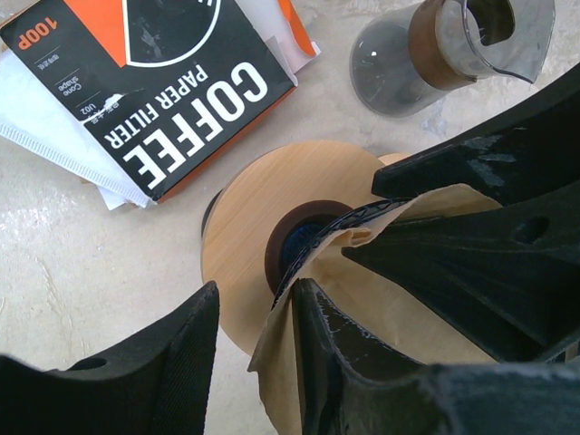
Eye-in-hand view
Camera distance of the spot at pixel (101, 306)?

Estimated at 30.0 centimetres.

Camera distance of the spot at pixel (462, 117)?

Estimated at 39.2 centimetres.

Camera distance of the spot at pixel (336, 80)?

Estimated at 34.4 centimetres.

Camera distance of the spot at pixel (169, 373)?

Estimated at 7.1 centimetres.

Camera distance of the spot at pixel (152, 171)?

Estimated at 25.3 centimetres.

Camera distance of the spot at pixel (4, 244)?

Estimated at 27.4 centimetres.

